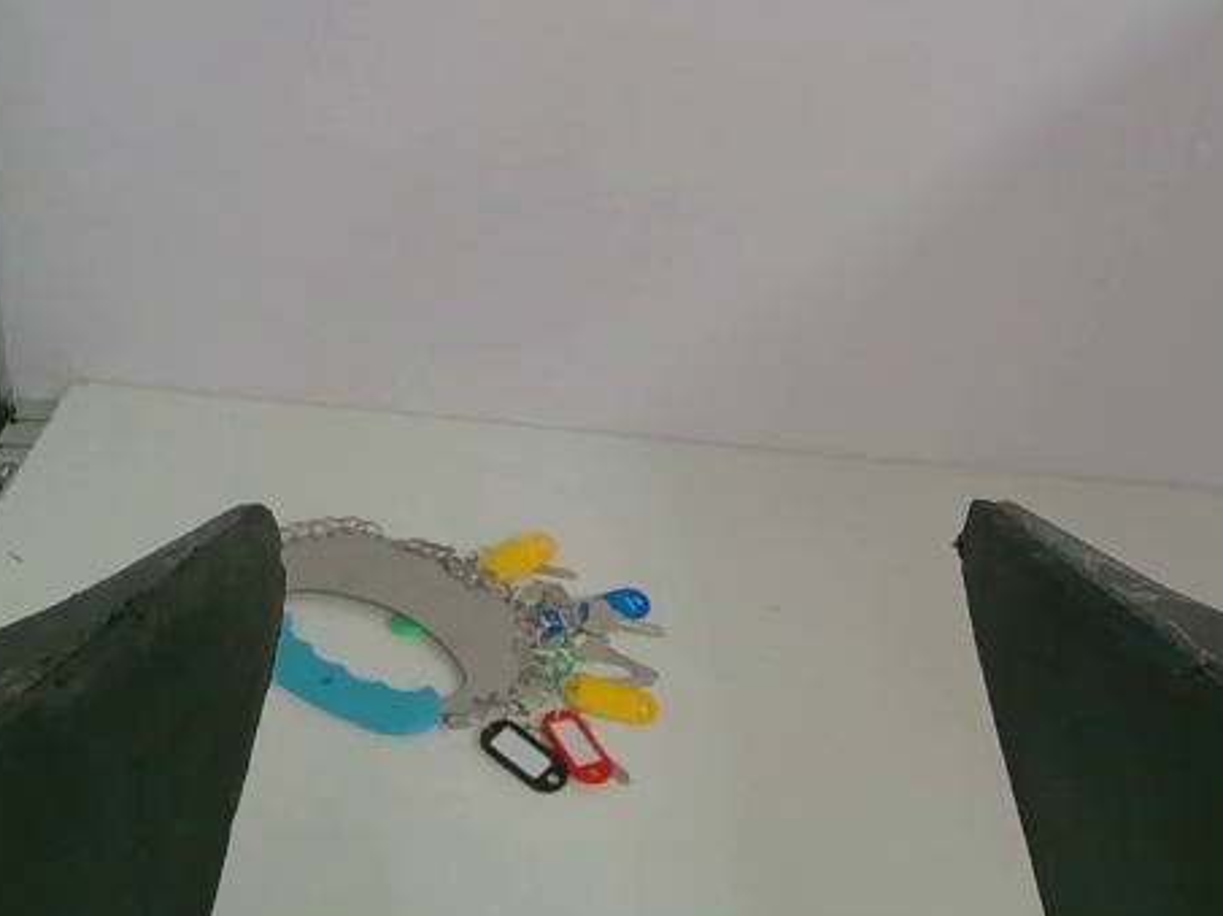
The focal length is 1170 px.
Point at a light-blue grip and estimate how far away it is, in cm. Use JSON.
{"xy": [387, 709], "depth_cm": 56.1}
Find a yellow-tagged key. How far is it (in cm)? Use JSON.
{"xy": [600, 698], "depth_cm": 59.4}
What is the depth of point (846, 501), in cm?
79.0
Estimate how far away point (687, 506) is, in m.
0.751
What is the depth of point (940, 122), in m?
0.723
